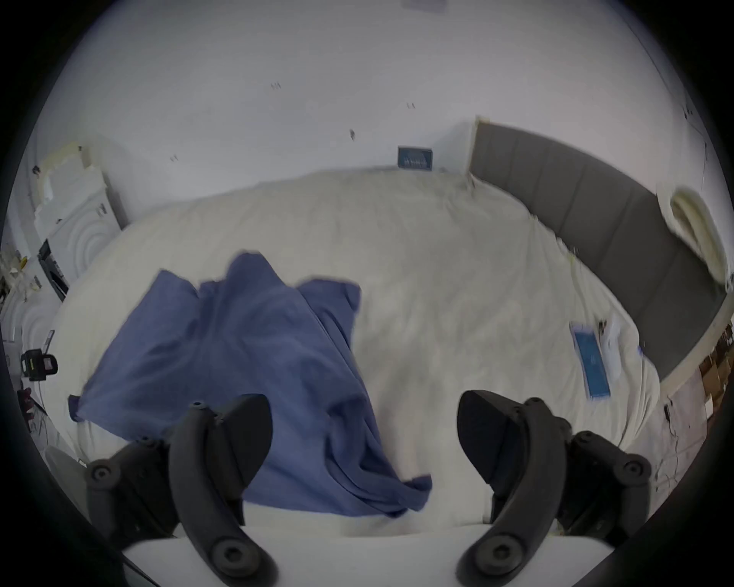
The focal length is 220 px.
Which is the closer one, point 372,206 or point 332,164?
point 372,206

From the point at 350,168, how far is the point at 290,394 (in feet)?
3.382

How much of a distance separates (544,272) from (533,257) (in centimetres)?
4.9

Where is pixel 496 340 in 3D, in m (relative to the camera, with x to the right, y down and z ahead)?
(0.192, 0.069, 0.281)

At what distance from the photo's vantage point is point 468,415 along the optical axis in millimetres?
84

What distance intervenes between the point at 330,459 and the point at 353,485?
3.5 cm

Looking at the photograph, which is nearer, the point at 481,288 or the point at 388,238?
the point at 481,288

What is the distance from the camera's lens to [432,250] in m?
0.423

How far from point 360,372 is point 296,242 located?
0.317m

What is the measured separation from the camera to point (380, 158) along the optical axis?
36.45 inches

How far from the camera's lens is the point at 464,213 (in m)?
0.547

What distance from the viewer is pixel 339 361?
9.21 inches

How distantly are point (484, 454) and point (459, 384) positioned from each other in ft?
0.650

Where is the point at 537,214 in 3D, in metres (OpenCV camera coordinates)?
(0.553, -0.257, 0.534)

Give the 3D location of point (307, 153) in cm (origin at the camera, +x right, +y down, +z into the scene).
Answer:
(-28.8, -67.3, 87.8)

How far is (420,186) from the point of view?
0.713m

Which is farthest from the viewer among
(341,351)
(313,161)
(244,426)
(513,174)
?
(313,161)

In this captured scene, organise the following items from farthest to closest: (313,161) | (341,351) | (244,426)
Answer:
1. (313,161)
2. (341,351)
3. (244,426)

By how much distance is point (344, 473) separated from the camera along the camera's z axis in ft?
0.526

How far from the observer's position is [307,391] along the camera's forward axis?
0.690 feet

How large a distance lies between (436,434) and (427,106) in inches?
46.66

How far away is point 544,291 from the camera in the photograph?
336 millimetres

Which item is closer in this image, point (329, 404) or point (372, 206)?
point (329, 404)
